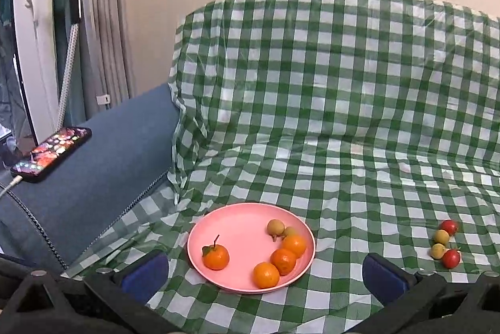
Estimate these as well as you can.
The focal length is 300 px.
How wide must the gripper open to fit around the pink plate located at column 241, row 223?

19.9 centimetres

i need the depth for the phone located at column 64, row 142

42.2 centimetres

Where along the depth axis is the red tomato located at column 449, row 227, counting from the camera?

48.6 centimetres

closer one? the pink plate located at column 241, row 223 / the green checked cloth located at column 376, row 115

the pink plate

